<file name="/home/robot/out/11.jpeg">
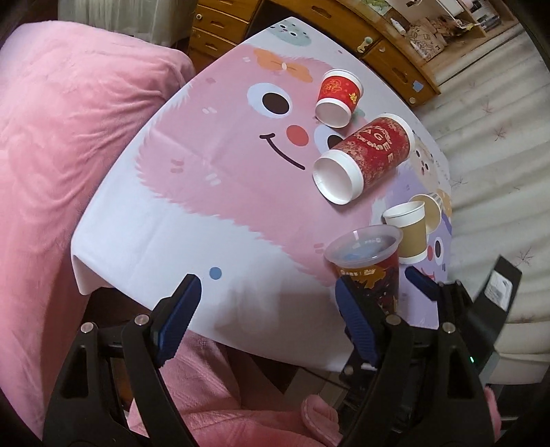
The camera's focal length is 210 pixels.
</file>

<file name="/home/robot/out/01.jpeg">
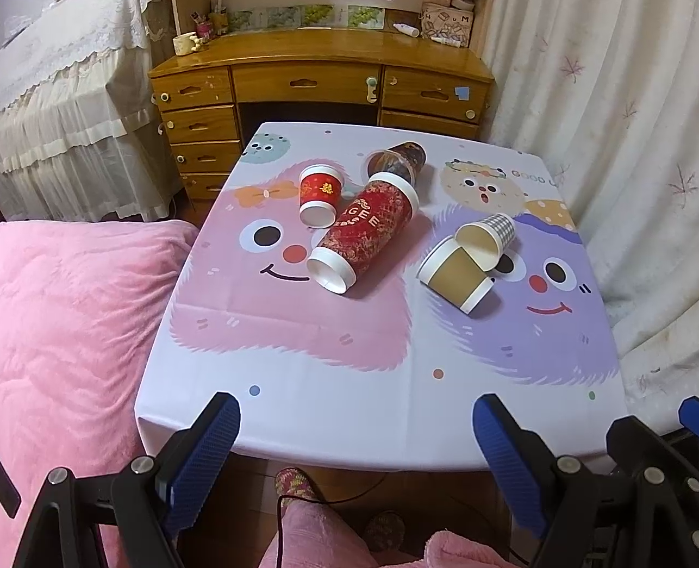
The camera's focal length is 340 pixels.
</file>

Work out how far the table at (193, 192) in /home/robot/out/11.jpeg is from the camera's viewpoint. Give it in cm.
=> The table at (193, 192) in /home/robot/out/11.jpeg sits about 21.3 centimetres away.
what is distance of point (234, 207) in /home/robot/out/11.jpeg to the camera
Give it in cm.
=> Looks like 22.6 centimetres.
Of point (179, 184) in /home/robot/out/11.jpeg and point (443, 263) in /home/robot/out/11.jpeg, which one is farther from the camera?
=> I'd go with point (443, 263) in /home/robot/out/11.jpeg.
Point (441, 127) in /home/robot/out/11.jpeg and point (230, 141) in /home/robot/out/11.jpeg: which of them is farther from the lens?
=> Point (441, 127) in /home/robot/out/11.jpeg is farther.
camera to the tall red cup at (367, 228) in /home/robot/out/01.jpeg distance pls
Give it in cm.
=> Close to 42.1 centimetres.
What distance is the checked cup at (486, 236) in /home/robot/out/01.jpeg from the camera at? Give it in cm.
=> I'd estimate 43.2 centimetres.
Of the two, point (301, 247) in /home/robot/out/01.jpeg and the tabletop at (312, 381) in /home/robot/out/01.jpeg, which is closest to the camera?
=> The tabletop at (312, 381) in /home/robot/out/01.jpeg, I think.
